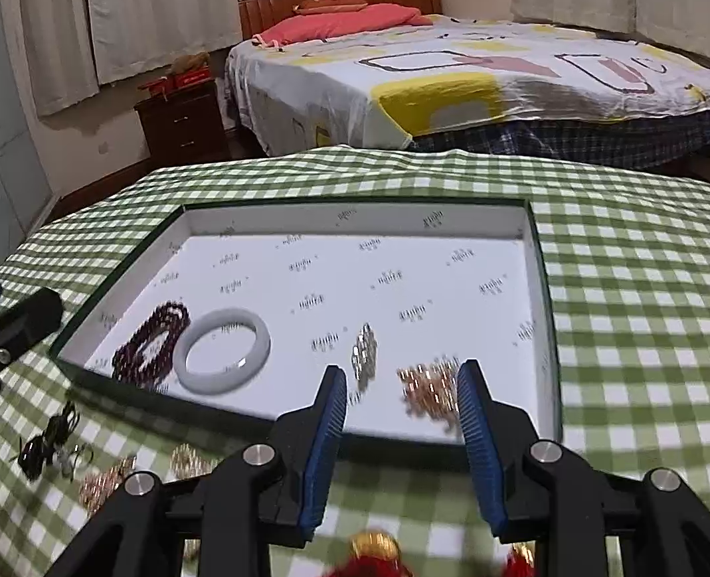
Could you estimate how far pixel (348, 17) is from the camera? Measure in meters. It's about 1.847 meters away.
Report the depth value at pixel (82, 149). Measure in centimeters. Maybe 207.9 centimeters.
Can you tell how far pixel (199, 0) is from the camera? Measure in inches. The camera is 71.9 inches from pixel (199, 0).
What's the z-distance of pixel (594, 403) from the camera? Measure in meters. It's 0.189 meters away.
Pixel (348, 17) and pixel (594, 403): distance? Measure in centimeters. Roughly 225.7 centimeters.
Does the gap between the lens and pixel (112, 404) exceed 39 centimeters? No
